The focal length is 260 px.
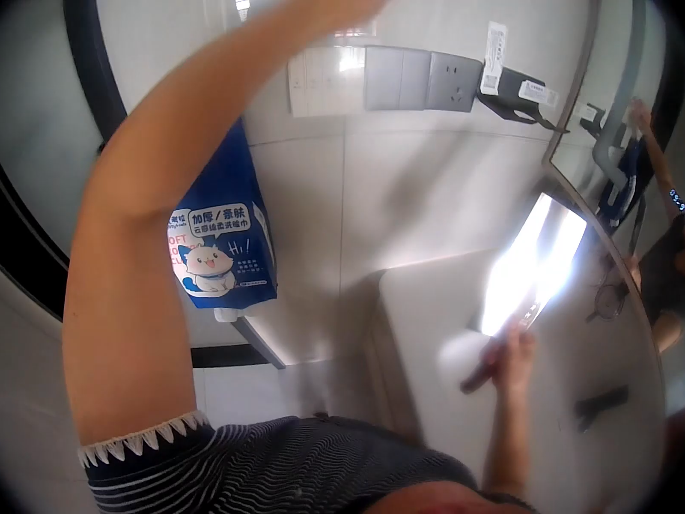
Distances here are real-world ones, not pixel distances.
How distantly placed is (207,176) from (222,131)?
5.49 inches

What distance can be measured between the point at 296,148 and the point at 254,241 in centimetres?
13.9

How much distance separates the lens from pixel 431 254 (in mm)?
588

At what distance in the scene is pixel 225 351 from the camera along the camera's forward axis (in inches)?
48.20

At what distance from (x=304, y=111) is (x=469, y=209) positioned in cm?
39.7

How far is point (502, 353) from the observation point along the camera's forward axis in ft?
0.961

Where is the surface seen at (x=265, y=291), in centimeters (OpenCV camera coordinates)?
(-12.2, 5.6, 40.7)

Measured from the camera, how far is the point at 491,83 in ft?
0.915

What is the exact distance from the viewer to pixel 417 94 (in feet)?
0.908

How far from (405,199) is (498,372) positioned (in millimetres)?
325

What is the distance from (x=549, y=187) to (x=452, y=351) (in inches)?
19.16

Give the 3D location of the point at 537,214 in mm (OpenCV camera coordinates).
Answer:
(425, -87, 454)

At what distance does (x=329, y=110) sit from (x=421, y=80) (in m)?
0.123

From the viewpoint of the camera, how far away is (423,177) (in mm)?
420

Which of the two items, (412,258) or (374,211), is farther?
(412,258)

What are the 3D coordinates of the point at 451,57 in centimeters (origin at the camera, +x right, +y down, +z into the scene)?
(14.3, -25.3, 24.5)

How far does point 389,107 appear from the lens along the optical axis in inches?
11.17

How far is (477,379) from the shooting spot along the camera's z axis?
318 millimetres

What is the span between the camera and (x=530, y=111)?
12.25 inches
